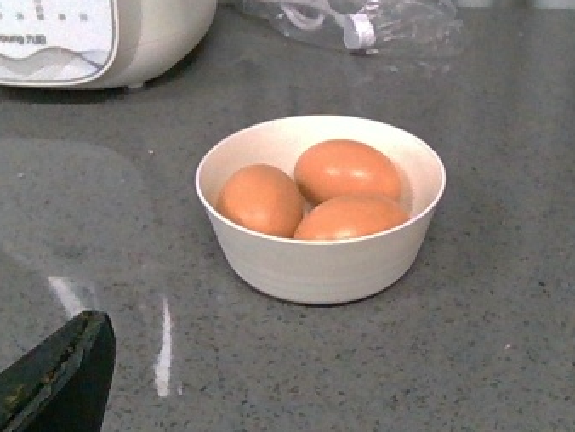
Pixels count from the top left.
Along the camera's viewing axis, the spot at x=528, y=419 is 10.0 in out.
Of the spot at x=329, y=128 and the white bowl near x=324, y=266, the one farther from the camera is the spot at x=329, y=128.
The spot at x=278, y=196 sits 12.6 in from the camera.
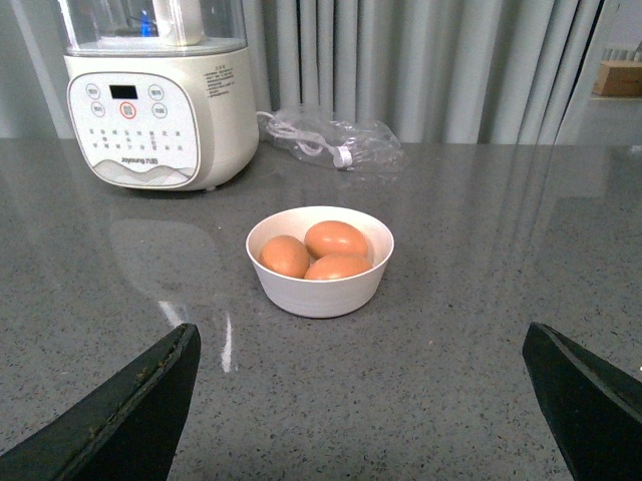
Along the camera's viewing axis, the white bowl near x=321, y=291 is 11.1 in out.
Of the spot at x=578, y=115 and the spot at x=76, y=362, the one farther from the camera is the spot at x=578, y=115.
The spot at x=264, y=368 sits 10.5 in from the camera.
